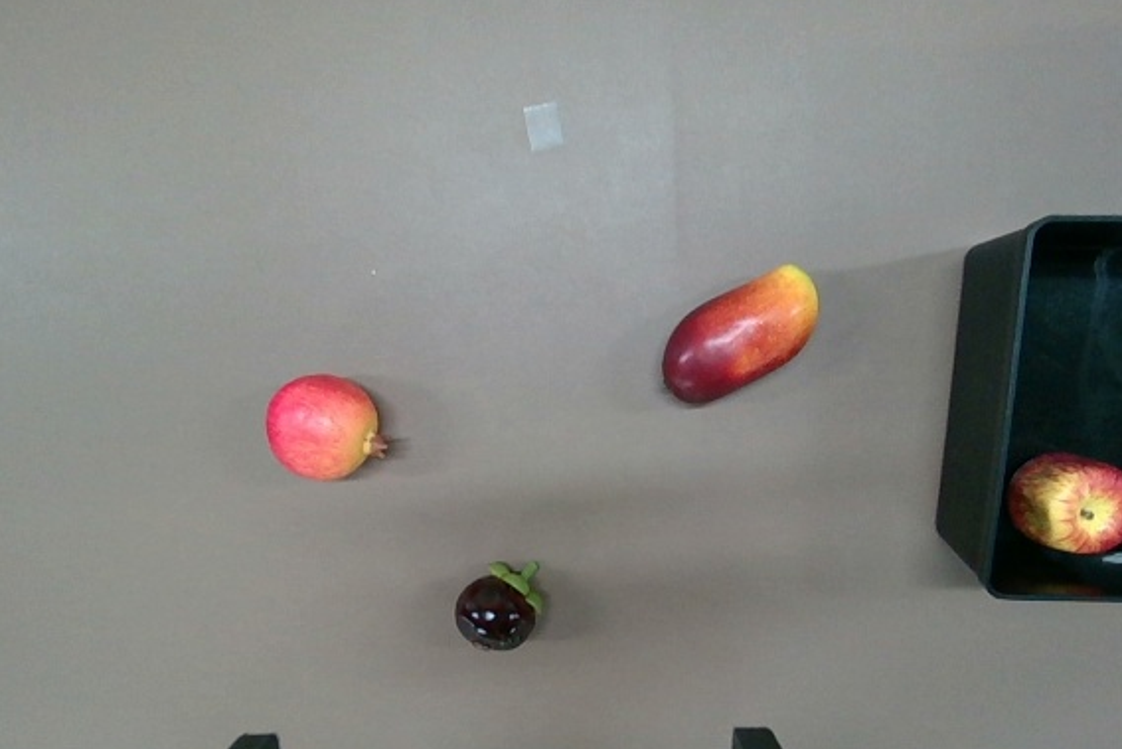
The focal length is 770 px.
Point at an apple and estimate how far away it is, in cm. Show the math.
Pixel: (1071, 504)
Edges: (1062, 552), (1084, 458)
Apparent size = √((1084 − 1062)² + (552 − 458)²) = 97 px
Physical size ≈ 6.7 cm
Depth = focal length × physical size ÷ apparent size = 770 × 6.7 ÷ 97 = 53.2 cm
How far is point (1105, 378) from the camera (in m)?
0.56
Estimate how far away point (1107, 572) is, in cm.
52.6
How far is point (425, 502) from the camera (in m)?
0.60
